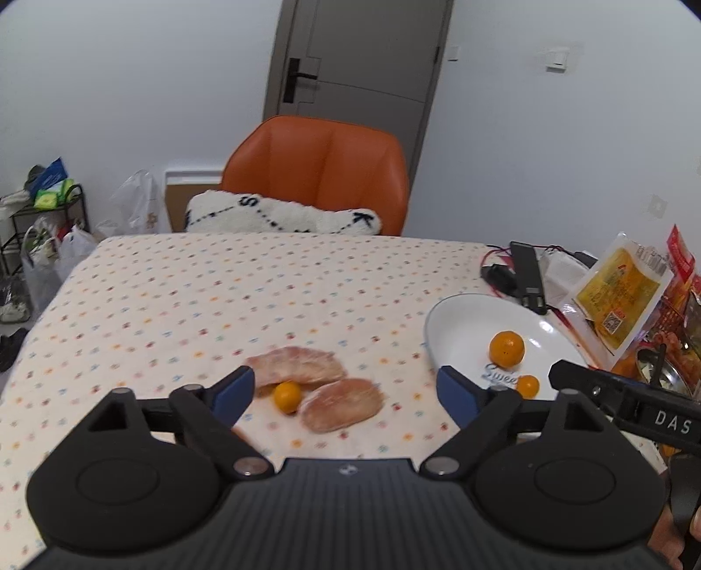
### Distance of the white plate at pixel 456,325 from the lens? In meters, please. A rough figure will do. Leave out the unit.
0.35

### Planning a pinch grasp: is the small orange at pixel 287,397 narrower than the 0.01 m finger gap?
no

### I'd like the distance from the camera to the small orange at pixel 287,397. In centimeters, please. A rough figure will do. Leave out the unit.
24

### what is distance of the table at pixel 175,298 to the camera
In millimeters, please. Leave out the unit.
334

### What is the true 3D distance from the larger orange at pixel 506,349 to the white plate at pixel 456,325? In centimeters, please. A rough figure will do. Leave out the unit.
7

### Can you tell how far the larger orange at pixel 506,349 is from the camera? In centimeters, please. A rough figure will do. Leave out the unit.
30

